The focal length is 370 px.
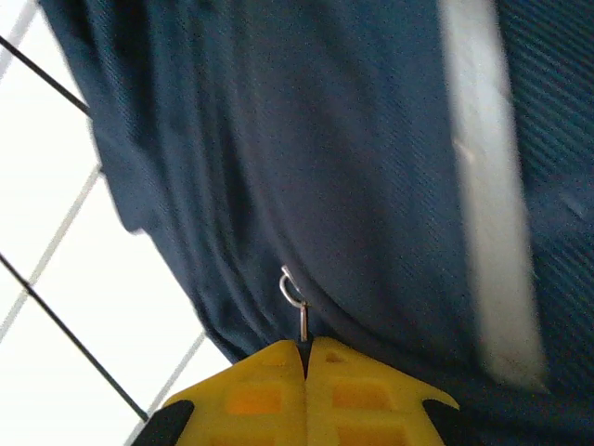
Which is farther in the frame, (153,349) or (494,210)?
(153,349)

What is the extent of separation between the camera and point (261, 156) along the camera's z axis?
0.423 ft

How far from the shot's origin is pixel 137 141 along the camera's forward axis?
14.2 centimetres

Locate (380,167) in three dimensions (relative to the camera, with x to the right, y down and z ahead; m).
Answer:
(0.026, -0.018, 0.114)

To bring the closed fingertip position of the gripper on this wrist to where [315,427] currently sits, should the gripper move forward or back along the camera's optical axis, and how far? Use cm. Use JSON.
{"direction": "back", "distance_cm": 3.7}

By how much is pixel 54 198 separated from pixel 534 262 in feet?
0.733

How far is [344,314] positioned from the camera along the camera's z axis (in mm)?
110

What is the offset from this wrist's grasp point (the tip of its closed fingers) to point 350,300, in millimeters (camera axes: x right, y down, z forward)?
(14, -13, 16)

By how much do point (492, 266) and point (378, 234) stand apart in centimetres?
3.3

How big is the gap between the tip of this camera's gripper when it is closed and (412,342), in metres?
0.034

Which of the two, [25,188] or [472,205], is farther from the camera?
[25,188]

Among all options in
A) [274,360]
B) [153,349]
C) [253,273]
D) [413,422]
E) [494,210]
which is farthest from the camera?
[153,349]

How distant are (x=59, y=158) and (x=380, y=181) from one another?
0.180 meters

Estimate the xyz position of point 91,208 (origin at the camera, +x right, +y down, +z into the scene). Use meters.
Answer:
(-0.108, -0.010, 0.192)

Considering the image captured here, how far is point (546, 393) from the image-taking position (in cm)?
9.8

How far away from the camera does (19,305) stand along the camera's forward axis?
0.204 meters

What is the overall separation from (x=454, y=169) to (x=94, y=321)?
184 mm

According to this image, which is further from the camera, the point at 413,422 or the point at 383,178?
the point at 383,178

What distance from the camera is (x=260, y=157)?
0.129m

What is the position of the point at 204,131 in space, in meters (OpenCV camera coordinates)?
(-0.036, -0.037, 0.141)

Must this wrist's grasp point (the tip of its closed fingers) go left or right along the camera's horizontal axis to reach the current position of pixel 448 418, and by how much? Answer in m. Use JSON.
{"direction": "right", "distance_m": 0.022}

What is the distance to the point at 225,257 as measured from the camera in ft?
0.454

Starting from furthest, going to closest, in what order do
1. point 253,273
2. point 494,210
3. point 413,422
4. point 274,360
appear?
point 253,273 → point 494,210 → point 274,360 → point 413,422

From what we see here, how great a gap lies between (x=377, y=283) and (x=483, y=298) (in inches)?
1.17

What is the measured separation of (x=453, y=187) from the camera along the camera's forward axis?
0.104 m

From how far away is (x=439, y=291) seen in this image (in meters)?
0.107

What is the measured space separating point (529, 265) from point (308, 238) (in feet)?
0.204
